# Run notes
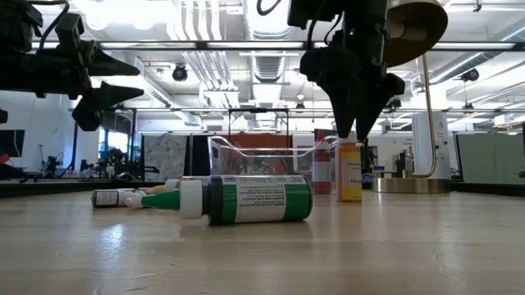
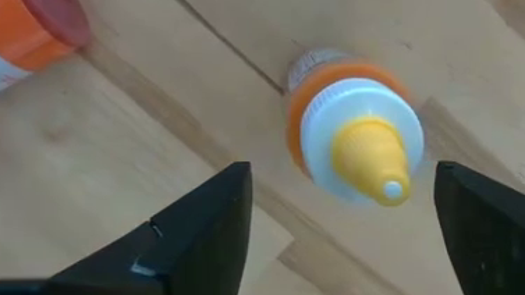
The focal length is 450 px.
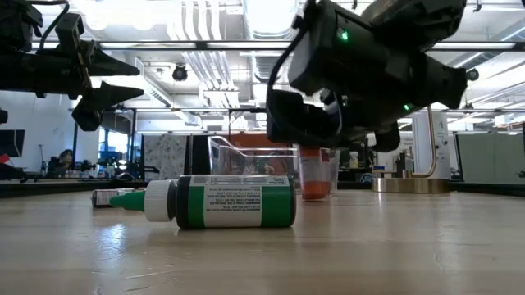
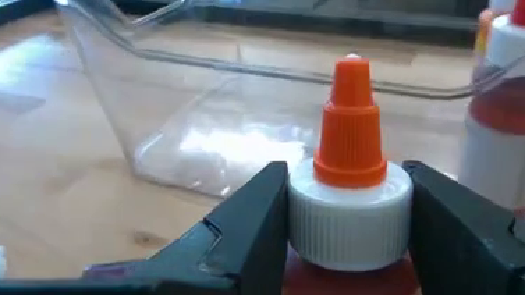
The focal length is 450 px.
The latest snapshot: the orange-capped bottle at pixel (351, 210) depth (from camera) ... 86 mm
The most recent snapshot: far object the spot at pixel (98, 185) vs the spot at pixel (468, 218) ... the spot at pixel (98, 185)
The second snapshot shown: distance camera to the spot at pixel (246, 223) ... 99 mm
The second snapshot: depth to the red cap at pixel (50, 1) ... 167 mm
